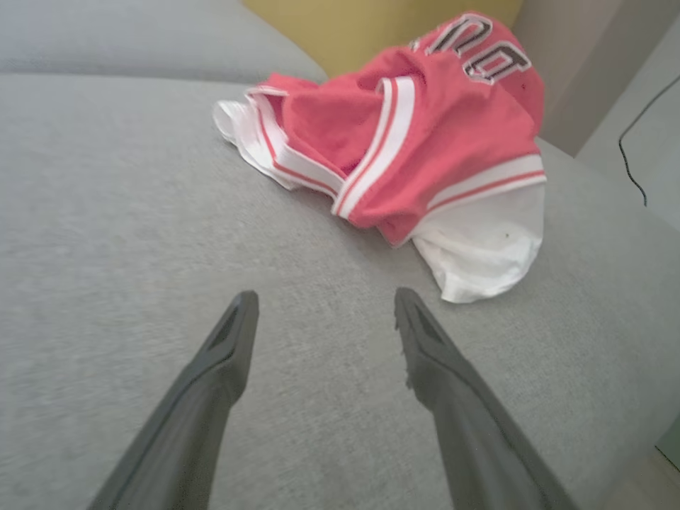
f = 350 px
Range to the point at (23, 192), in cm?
17.2 cm
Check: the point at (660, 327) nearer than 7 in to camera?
Nope
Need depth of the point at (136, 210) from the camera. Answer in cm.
18.5 cm
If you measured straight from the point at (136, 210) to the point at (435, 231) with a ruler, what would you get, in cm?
18.3 cm
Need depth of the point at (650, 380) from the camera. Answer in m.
0.248 m
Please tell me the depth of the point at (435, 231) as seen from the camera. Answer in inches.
9.3 in
